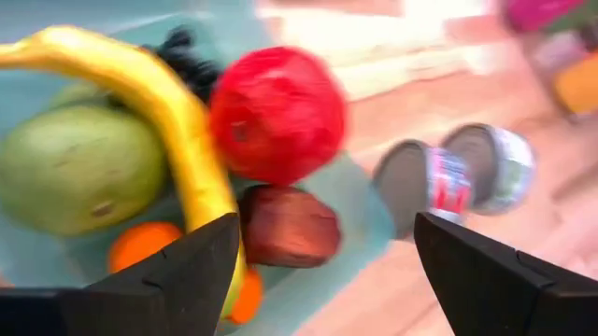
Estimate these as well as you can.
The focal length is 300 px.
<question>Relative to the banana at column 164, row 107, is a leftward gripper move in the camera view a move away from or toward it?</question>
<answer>Toward</answer>
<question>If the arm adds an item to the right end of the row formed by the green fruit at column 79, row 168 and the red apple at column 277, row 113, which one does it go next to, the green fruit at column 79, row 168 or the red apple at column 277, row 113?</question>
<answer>The red apple</answer>
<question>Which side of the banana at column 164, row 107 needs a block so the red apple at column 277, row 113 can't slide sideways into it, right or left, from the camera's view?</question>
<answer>Right</answer>
